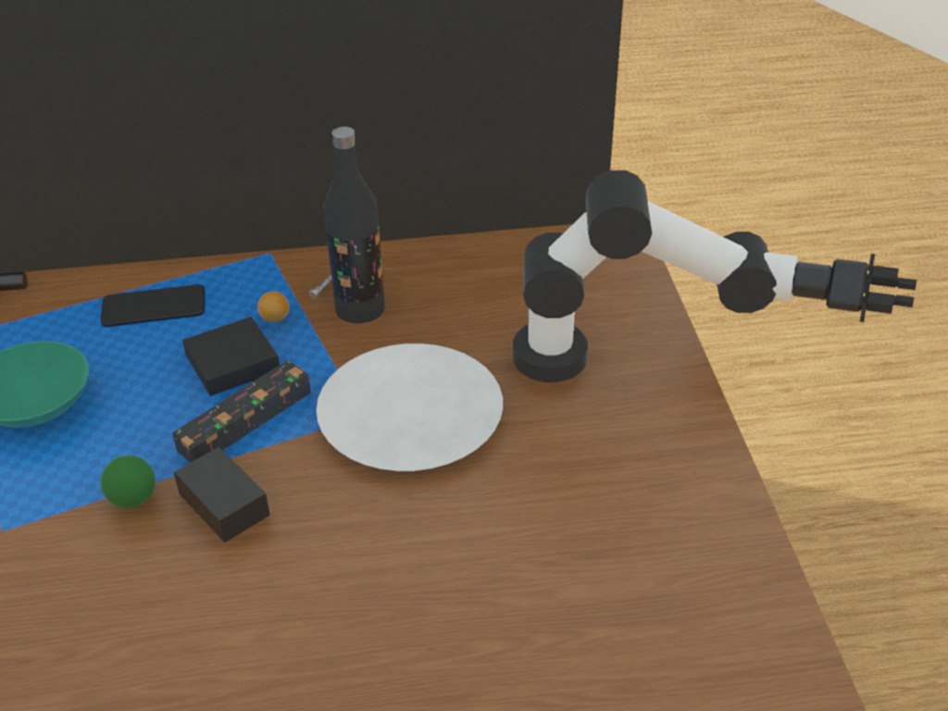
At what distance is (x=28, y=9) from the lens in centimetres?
183.3

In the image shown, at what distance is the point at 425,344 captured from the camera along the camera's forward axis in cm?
164.1

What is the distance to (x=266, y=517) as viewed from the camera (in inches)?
55.82

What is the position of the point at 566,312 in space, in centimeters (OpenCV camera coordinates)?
(12.3, -5.8, 152.9)

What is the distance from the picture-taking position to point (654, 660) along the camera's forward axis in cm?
125.6

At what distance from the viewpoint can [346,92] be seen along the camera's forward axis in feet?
6.56

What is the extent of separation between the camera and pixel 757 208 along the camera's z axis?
3.45 metres

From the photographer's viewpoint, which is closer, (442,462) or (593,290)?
(442,462)

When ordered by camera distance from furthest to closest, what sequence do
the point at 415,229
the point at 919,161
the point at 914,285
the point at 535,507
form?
the point at 919,161
the point at 415,229
the point at 914,285
the point at 535,507

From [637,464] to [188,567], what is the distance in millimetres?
576

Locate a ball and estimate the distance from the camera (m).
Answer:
(128, 481), 1.392 m

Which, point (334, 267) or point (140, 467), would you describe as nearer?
point (140, 467)

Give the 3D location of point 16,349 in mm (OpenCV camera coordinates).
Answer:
(-644, -8, 1607)

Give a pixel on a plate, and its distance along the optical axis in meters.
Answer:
[409,406], 1.564 meters

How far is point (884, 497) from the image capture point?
2556 mm

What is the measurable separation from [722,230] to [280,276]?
1885 millimetres

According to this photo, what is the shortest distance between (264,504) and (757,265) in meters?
0.73

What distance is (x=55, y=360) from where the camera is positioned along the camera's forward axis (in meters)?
1.62

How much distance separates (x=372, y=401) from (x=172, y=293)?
1.332 feet
